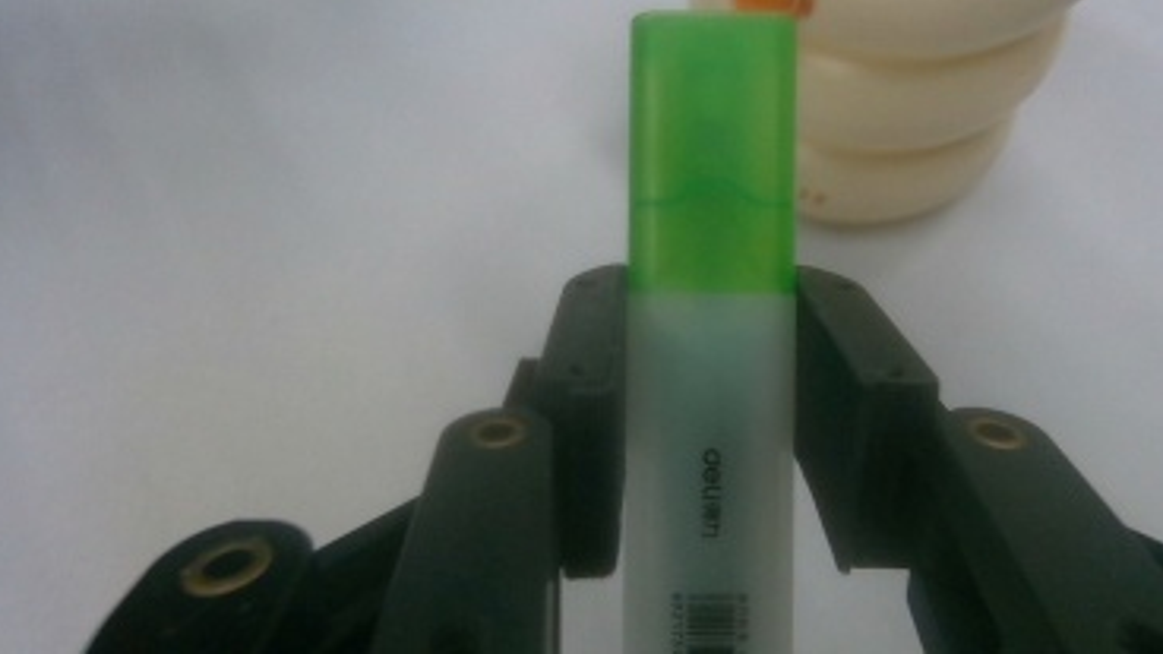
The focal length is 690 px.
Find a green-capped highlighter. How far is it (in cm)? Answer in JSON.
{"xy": [715, 61], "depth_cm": 7.9}
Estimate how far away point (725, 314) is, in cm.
7.9
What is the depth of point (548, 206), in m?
0.227
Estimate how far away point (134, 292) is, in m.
0.217
